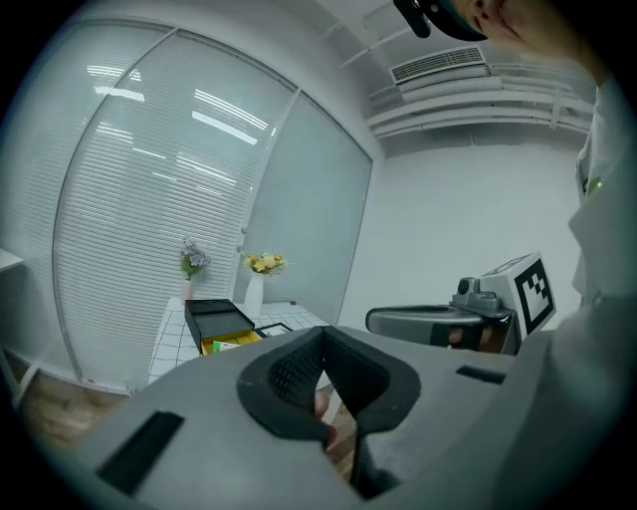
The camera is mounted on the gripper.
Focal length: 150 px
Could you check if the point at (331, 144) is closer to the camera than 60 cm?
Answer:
No
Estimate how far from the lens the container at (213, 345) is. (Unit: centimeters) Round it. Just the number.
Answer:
35
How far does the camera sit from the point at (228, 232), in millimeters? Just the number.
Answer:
760
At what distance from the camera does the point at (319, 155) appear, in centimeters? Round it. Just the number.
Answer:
108
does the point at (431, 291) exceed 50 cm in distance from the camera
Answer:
Yes
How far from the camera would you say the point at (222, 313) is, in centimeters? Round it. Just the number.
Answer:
53
